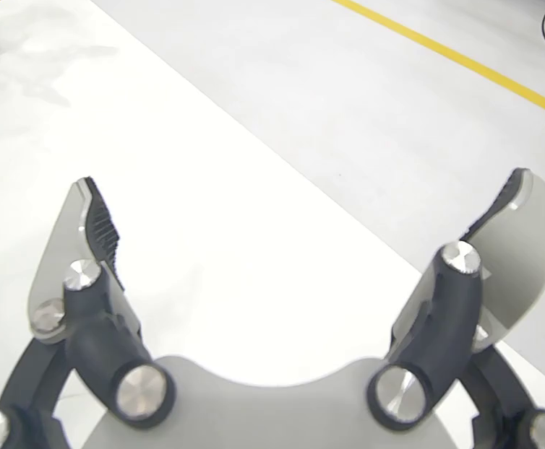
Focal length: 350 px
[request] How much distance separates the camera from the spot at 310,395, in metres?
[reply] about 0.066m
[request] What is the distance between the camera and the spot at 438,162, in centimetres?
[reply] about 121.8cm
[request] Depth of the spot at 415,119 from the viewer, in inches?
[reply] about 51.9in
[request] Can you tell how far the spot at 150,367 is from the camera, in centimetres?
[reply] about 6.5cm
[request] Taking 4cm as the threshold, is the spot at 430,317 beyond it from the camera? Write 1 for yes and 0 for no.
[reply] 1
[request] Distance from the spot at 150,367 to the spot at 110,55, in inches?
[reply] about 21.9in
